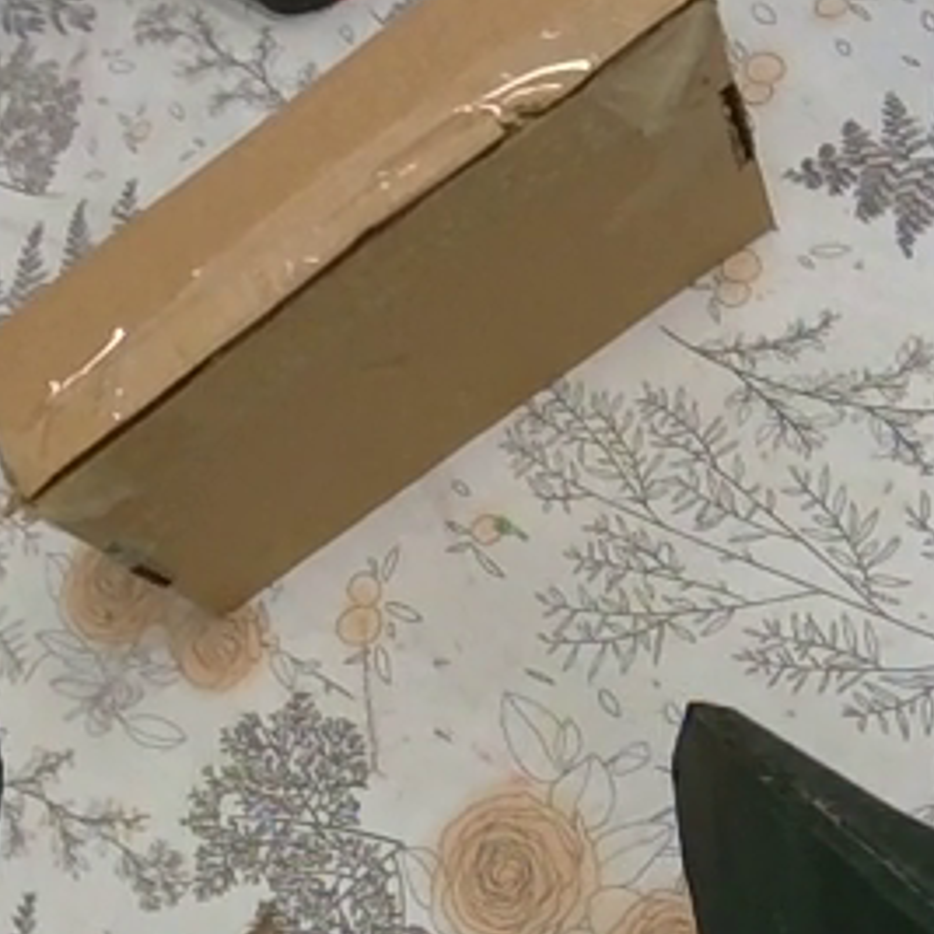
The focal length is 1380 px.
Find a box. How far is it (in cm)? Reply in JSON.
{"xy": [498, 187], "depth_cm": 29.0}
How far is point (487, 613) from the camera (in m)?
0.35
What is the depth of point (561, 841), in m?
0.32
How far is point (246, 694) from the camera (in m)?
0.37
